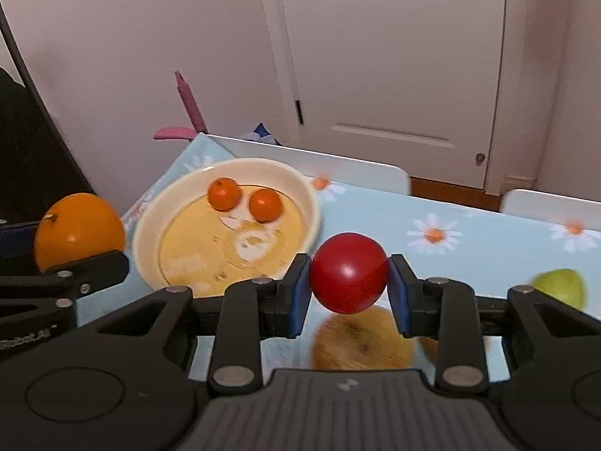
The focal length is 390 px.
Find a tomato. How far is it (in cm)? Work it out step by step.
Location: (348, 275)
Opposite edges: (341, 313), (357, 233)
Span in pixels = sqrt((357 - 341)**2 + (313 - 233)**2) = 82 px
Real span ~ 2.9 cm
Depth = focal length * real span / span in pixels = 390 * 2.9 / 82 = 13.8 cm
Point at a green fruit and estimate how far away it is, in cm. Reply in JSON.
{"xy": [563, 284], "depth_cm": 26.6}
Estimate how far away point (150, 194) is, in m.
0.408
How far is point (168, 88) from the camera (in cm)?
97.5
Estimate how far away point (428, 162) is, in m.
1.504
